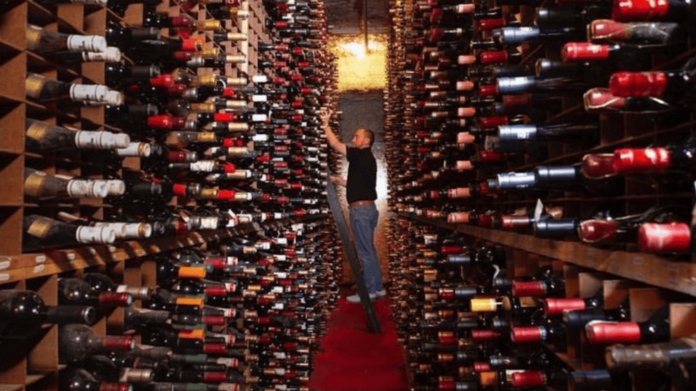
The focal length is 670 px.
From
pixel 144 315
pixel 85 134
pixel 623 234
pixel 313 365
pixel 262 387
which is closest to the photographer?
pixel 623 234

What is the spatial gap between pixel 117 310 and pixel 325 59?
18.0 ft

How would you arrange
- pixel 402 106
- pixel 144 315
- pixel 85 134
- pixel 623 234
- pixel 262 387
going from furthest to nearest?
pixel 402 106, pixel 262 387, pixel 144 315, pixel 85 134, pixel 623 234

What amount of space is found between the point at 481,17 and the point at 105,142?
134 centimetres

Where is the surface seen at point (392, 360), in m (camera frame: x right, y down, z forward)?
(0.32, 1.20, 4.85)

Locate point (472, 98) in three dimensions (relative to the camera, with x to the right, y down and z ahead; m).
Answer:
(0.42, -0.33, 2.25)

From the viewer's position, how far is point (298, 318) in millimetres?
4504

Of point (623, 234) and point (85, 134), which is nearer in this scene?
point (623, 234)

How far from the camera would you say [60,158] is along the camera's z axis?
140cm

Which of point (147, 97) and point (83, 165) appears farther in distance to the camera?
point (147, 97)

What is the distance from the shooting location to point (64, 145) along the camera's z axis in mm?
1308

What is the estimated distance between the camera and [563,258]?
1.42 m

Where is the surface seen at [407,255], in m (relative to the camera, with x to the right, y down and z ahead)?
(0.47, 0.48, 5.31)

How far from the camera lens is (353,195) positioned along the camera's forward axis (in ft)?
19.4

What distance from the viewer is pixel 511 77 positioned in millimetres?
1552

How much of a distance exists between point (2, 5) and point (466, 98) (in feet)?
5.23

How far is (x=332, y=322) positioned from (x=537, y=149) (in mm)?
4731

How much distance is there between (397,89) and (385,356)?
2595 mm

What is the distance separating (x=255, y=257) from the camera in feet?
11.9

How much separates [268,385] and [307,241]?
1.84 meters

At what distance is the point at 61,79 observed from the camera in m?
1.46

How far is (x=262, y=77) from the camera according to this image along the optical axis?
3674 millimetres

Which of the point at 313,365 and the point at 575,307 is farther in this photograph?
the point at 313,365
